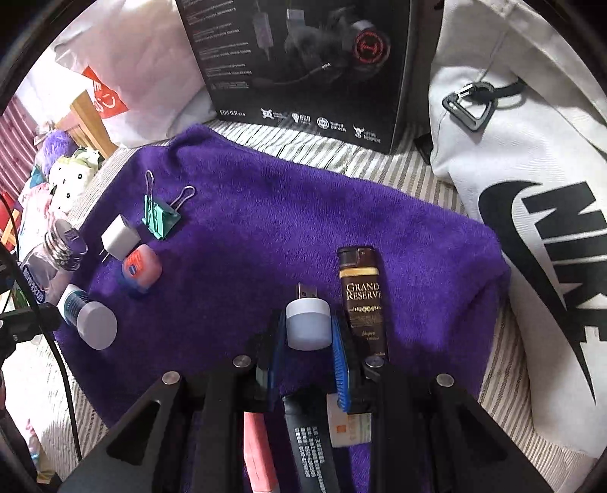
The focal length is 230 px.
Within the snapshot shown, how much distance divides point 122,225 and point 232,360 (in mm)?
158

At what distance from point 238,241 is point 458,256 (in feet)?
0.459

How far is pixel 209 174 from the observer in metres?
0.169

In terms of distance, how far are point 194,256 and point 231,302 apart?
4.8 centimetres

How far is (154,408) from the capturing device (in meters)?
0.049

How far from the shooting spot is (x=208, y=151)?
15.9 centimetres

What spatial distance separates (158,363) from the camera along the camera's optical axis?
123 millimetres

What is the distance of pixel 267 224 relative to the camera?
15.9 cm

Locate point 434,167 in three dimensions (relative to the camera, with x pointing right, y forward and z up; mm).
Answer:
(102, 161, 74)

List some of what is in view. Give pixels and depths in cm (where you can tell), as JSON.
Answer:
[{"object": "towel", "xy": [264, 227], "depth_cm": 15.8}, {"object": "brown lighter", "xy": [362, 299], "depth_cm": 12.2}, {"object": "small white USB light", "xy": [309, 323], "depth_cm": 10.8}, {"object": "white-capped tube", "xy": [88, 317]}]

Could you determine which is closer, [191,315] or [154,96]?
[191,315]

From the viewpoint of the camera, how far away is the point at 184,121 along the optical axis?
228mm

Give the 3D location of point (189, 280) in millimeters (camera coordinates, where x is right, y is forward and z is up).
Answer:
(-83, 147, -16)

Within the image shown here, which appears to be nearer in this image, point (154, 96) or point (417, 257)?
point (417, 257)

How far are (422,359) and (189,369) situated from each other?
139 millimetres

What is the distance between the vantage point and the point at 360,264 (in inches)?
5.14

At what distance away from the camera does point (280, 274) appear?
0.143 metres

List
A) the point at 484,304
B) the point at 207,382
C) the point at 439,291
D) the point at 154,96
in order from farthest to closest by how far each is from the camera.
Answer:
the point at 154,96 → the point at 439,291 → the point at 484,304 → the point at 207,382
